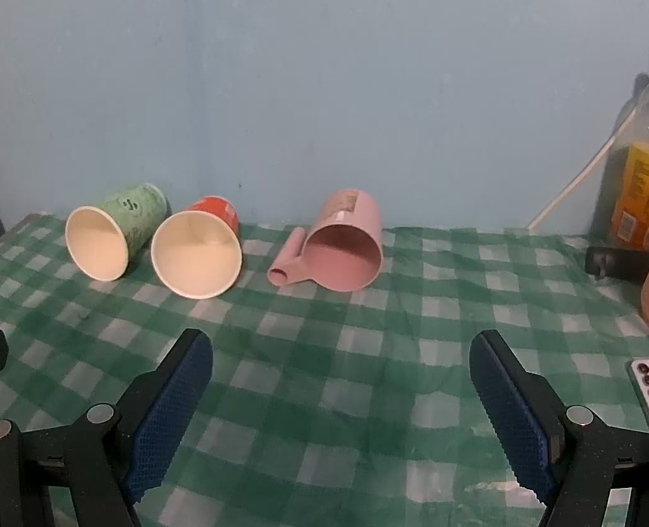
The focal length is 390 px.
For the log: distance between the spot at [143, 450] and the spot at [409, 351] in meters?
Answer:
A straight line from the spot at [143, 450] to the spot at [409, 351] would be 0.26 m long.
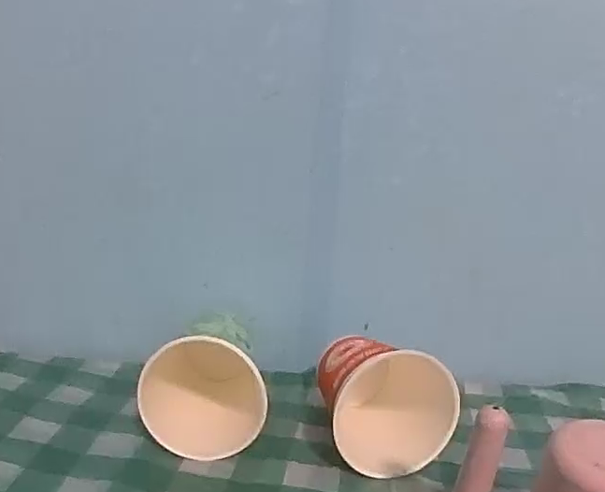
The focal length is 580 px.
For the log: distance between the spot at [206, 325] and the spot at [69, 473] in meters?
Answer:
A straight line from the spot at [206, 325] to the spot at [69, 473] would be 0.14 m long.
